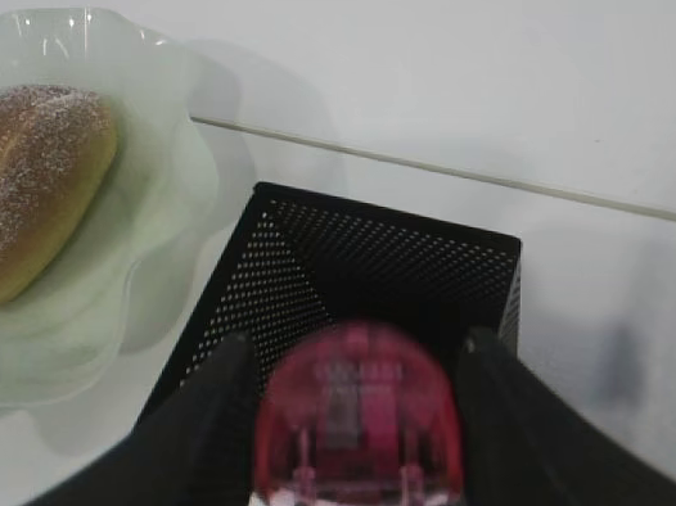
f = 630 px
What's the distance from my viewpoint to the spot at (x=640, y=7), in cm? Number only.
30.3
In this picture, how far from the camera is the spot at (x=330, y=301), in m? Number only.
0.225
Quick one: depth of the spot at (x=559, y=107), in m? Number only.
0.289
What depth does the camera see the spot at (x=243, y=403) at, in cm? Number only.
10.6
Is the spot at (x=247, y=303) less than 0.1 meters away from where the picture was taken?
No.
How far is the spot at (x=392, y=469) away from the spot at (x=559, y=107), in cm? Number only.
23.3
